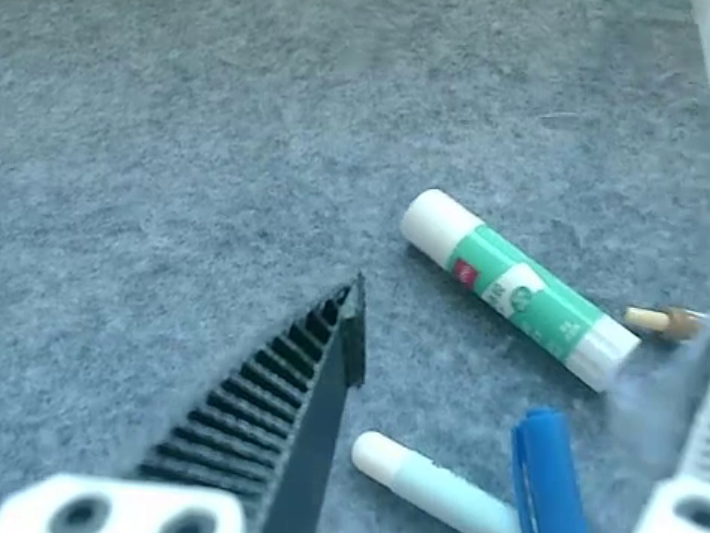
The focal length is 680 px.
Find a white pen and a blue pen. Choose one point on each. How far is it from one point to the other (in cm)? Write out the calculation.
White pen: pixel (424, 490), depth ≈ 18.1 cm
Blue pen: pixel (551, 493), depth ≈ 16.6 cm
Offset in the image plane ≈ 3.1 cm
Depth offset = 18.1 - 16.6 = 1.5 cm
Distance = √(offset in the image plane² + depth offset²) = √(3.1² + 1.5²) = 3.4 cm
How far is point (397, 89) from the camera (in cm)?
28.4
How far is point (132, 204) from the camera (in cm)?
25.4
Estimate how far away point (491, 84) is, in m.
0.283
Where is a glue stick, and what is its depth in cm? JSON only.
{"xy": [514, 287], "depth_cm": 20.7}
